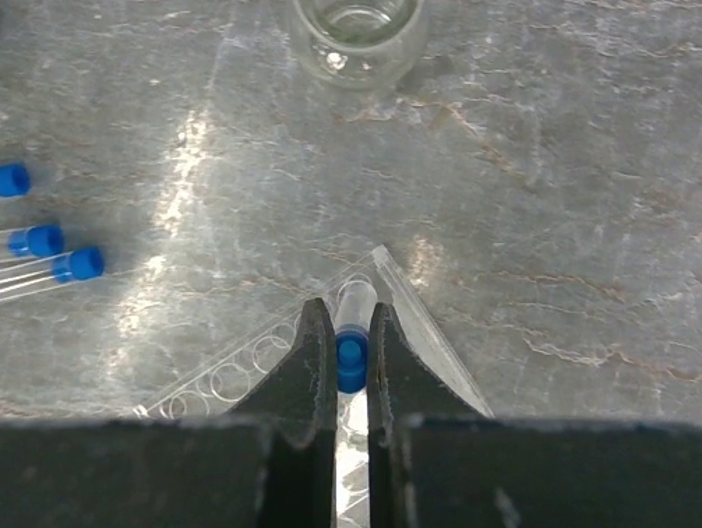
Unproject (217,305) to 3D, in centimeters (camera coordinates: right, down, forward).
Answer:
(-5.7, 1.7, 23.4)

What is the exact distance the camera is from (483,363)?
0.24 metres

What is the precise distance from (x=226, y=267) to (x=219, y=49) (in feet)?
0.29

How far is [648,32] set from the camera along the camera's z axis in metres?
0.21

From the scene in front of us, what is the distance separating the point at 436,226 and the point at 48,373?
0.18 metres

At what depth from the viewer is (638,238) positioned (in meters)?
0.23

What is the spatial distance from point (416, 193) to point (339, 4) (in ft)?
0.27

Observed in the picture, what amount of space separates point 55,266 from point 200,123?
0.08 m

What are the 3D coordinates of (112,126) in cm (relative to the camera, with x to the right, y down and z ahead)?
(-9.8, -5.7, 22.4)

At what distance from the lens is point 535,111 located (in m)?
0.22

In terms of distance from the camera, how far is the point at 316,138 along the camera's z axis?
0.22m

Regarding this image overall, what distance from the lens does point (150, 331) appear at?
23.7 cm

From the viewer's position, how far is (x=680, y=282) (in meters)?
0.23

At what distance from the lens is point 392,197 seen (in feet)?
0.74

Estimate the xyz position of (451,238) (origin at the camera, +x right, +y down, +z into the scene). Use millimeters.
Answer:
(42, -11, 228)

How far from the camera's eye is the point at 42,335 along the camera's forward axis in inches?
9.36

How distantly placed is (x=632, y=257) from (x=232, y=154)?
0.572 feet

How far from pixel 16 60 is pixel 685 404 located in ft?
1.05

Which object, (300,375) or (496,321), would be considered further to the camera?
(496,321)

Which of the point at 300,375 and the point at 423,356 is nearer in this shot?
the point at 300,375

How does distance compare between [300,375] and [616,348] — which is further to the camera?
[616,348]
